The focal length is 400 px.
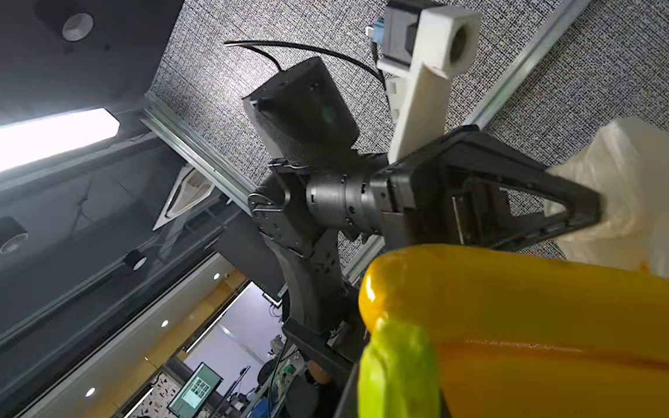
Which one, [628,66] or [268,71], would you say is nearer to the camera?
[628,66]

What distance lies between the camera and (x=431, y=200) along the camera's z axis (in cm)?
20.9

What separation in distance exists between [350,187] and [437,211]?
7.7cm

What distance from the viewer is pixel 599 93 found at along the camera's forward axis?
551mm

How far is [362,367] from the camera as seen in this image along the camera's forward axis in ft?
0.283

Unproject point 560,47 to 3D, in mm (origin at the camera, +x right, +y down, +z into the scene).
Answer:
(355, -237, 550)

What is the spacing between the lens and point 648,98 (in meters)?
0.525

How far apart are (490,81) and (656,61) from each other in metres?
0.245

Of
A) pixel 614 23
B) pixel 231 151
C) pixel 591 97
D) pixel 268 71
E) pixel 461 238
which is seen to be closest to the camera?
pixel 461 238

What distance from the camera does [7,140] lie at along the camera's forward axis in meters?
0.603

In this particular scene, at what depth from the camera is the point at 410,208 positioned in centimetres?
20.6

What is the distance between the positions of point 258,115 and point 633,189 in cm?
22.4

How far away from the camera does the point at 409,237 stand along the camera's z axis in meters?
0.212

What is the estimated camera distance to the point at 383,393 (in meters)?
0.078

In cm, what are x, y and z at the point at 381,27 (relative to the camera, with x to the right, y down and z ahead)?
(2.9, -10.3, 22.6)

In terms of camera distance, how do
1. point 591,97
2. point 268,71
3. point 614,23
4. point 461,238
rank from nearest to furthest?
point 461,238 → point 614,23 → point 591,97 → point 268,71

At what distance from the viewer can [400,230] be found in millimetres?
216

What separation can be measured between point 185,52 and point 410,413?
0.869 m

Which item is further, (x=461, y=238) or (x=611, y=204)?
(x=461, y=238)

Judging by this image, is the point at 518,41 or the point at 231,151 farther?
the point at 231,151

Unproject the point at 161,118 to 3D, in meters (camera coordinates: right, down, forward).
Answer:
(-0.359, -0.185, 0.887)

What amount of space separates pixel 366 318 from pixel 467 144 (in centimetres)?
13.5

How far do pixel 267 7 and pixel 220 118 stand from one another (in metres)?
0.238
